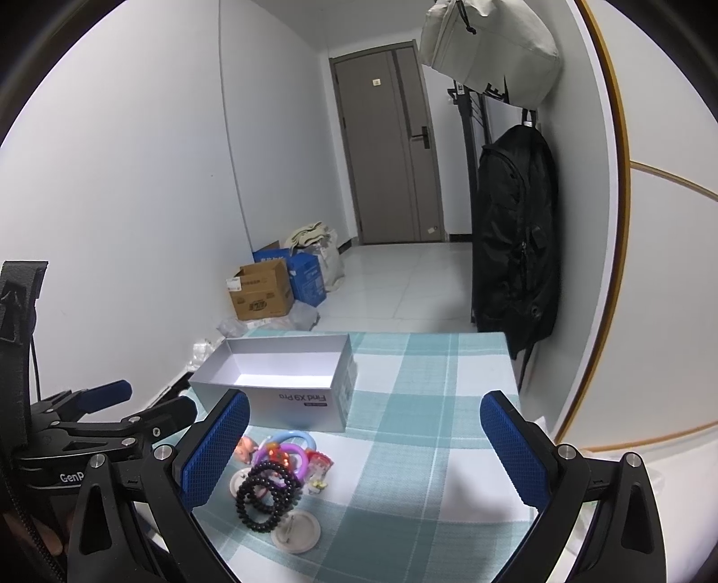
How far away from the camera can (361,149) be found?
2.278 metres

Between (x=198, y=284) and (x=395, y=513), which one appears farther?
(x=198, y=284)

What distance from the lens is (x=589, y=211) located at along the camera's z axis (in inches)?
10.81

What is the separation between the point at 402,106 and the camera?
195.4cm

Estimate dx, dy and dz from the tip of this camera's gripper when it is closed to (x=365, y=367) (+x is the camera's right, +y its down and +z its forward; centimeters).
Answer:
(-0.2, 3.7, 23.2)

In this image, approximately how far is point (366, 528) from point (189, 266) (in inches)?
47.53

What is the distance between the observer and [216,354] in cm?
32.7

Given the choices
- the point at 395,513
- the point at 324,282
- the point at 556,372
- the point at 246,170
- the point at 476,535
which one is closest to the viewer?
the point at 476,535

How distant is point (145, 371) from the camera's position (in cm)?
81.1

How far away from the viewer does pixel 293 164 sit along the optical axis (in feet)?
5.597

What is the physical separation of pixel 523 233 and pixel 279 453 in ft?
1.506

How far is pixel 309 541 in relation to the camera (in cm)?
15.5

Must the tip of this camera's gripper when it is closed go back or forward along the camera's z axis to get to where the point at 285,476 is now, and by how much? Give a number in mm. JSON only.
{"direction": "forward", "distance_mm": 65}

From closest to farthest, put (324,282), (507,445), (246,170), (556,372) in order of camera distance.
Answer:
(507,445), (556,372), (246,170), (324,282)

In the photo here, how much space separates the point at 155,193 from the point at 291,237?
34.14 inches

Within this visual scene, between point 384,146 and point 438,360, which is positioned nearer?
point 438,360

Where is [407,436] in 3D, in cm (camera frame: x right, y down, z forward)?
(4.0, 12.2, 24.8)

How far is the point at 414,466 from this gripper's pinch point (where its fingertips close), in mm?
138

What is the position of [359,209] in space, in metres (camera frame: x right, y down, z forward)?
(-0.067, -0.995, 2.585)

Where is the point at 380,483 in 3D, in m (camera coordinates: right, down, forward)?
(0.012, 0.148, 0.204)

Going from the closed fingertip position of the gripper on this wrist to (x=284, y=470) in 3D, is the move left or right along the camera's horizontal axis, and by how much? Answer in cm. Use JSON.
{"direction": "left", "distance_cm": 7.0}

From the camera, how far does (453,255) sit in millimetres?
2066

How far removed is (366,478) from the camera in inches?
8.29

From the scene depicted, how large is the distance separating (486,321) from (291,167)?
1.721 meters

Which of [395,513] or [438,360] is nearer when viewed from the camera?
[395,513]

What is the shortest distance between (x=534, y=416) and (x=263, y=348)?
60.4cm

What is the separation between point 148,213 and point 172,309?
41.0cm
